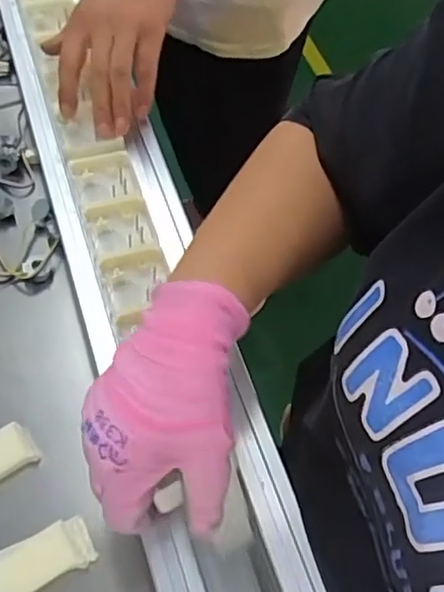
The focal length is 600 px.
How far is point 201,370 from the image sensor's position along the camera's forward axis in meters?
0.298

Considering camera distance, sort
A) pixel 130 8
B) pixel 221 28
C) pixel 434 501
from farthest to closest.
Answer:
pixel 221 28, pixel 130 8, pixel 434 501

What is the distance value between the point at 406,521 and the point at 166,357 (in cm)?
13.2

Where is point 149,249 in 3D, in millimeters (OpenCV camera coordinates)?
(-57, -36, 465)

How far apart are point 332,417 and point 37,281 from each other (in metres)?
0.385

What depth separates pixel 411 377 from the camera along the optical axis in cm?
26.3

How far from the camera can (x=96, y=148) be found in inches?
20.03

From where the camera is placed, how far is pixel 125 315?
431 mm

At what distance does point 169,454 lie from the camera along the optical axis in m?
0.297

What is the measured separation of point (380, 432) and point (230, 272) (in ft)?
0.427

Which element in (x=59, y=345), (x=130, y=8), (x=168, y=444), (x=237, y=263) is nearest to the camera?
(x=168, y=444)

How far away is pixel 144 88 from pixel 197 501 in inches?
13.96

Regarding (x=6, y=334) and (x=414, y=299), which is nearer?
(x=414, y=299)

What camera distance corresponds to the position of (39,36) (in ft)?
1.899

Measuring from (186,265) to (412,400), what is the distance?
0.156 m

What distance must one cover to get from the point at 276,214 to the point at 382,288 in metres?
0.096

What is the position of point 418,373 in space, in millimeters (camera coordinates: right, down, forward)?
(84, 33, 260)

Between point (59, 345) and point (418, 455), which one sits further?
point (59, 345)

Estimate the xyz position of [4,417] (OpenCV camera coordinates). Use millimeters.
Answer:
(-202, 113, 544)

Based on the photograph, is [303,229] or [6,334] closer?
[303,229]

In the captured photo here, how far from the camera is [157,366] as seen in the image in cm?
29.9

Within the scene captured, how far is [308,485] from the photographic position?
0.376 m

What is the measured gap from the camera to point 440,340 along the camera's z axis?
0.826 feet
